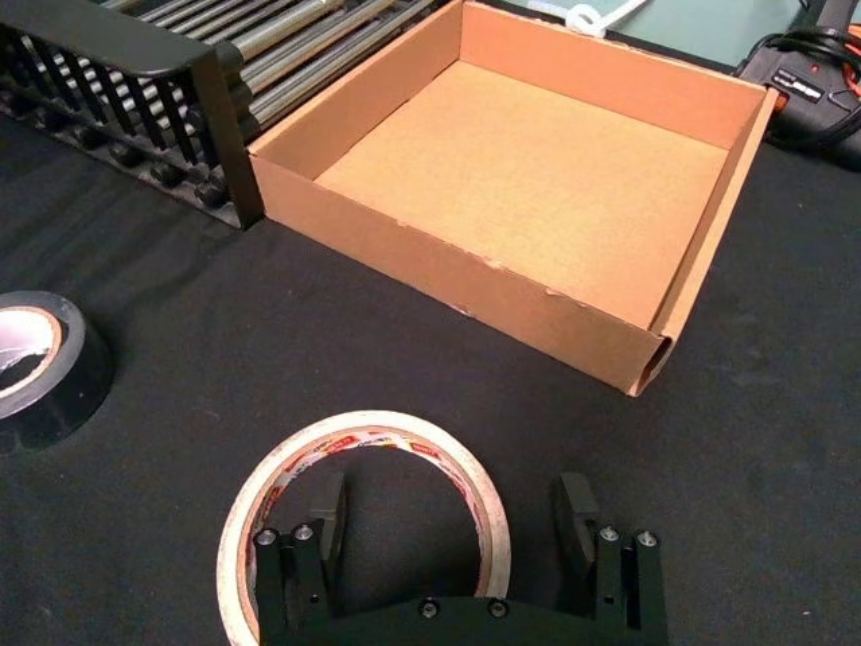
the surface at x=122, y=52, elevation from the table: 3 inches
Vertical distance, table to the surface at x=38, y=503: 0 inches
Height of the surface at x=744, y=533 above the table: 0 inches
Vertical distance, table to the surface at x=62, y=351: 1 inch
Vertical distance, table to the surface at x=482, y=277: 1 inch
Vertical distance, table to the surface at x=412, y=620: 3 inches
